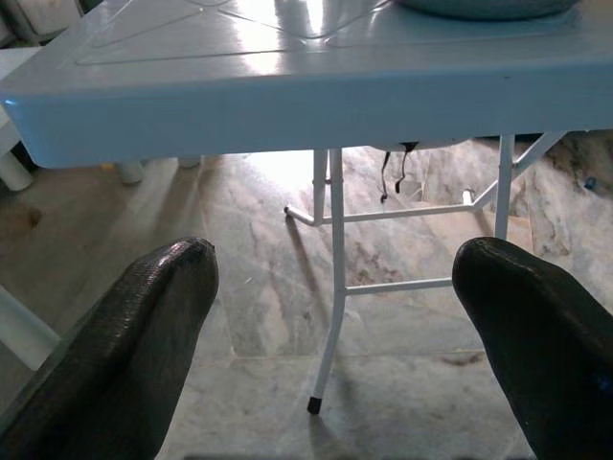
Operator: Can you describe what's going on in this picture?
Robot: The camera looks at the edge of a pale blue-grey table and the space beneath it, where thin white metal legs stand on a marbled floor. Two dark gripper fingers reach in from the lower left and lower right. Part of a rounded object rests on the tabletop near the upper right.
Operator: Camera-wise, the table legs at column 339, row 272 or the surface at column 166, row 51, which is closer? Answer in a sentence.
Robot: That's the surface at column 166, row 51.
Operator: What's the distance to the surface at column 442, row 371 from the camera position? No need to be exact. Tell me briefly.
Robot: Roughly 86 cm from the viewpoint.
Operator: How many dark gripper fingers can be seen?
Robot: Two
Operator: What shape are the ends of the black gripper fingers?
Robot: They have rounded, blunt tips.
